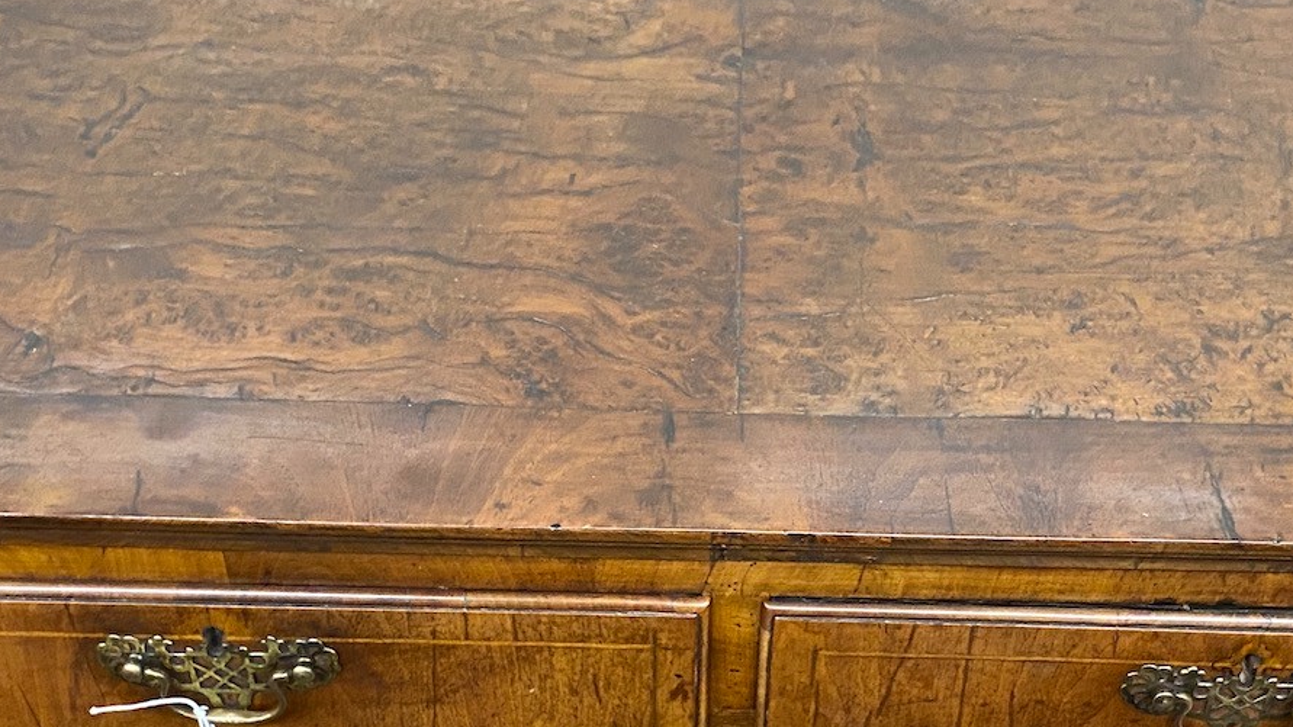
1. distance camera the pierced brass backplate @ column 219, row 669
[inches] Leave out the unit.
37.9
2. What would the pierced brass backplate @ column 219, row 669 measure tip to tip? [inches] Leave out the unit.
4.1
